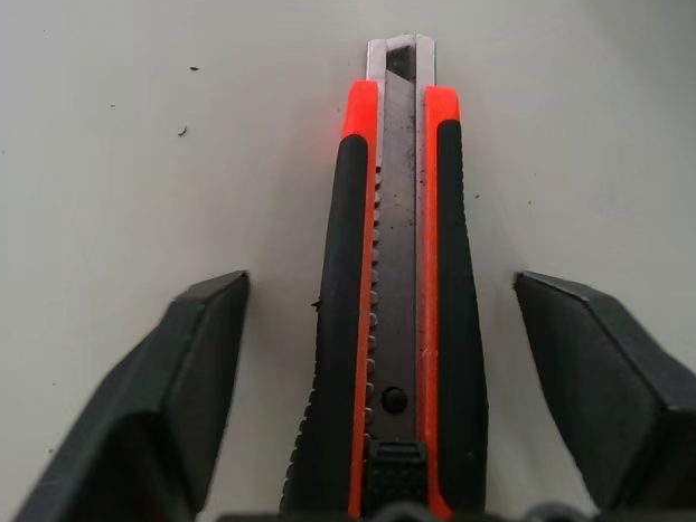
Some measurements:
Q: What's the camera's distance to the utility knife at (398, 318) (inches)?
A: About 3.5 inches.
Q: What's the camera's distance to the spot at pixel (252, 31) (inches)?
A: About 4.8 inches.
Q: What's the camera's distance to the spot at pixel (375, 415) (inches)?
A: About 3.3 inches.
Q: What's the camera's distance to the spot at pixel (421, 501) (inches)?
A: About 2.9 inches.
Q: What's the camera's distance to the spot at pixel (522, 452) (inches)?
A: About 3.5 inches.
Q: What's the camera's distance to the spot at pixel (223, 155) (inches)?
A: About 4.3 inches.
